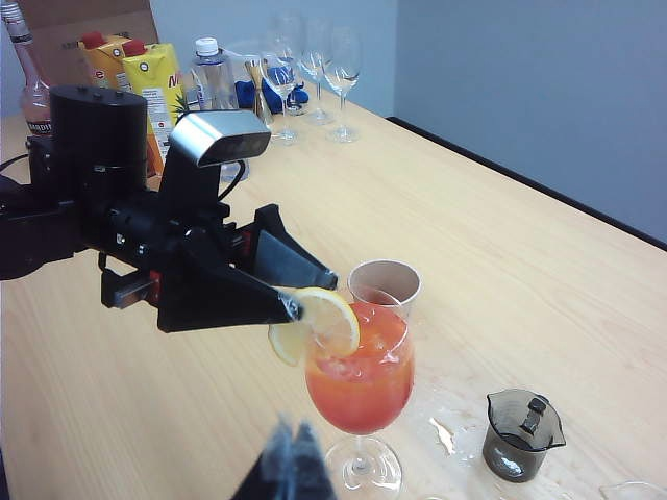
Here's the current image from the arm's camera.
Prompt: What forward distance along the approach axis separates the fingertips from the lemon slice at (327, 318)?
Response: 6.6in

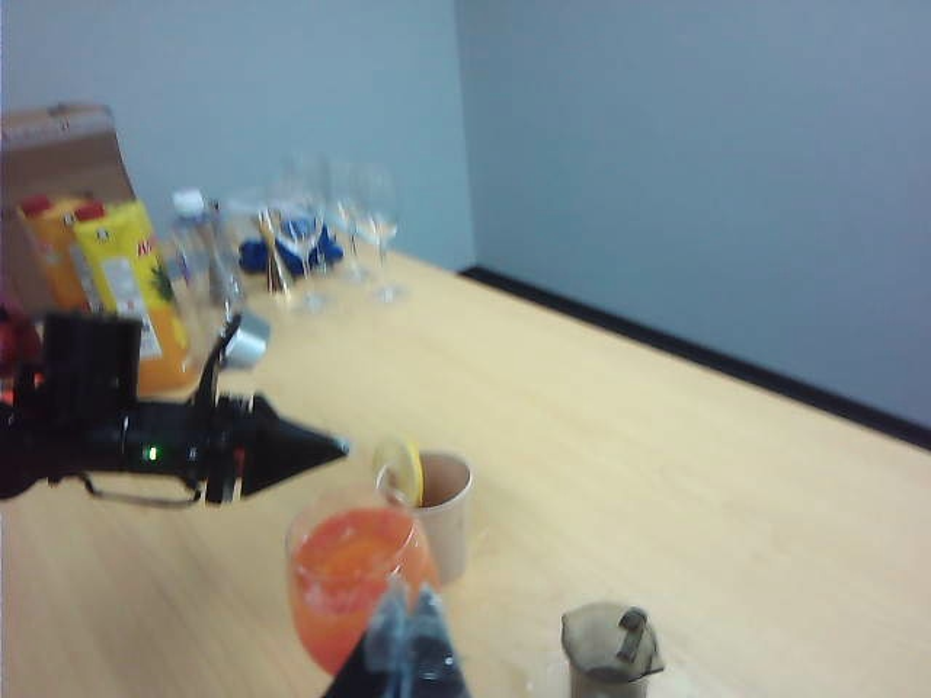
Prompt: What forward distance along the approach axis separates the fingertips from the lemon slice?
Response: 13.4in

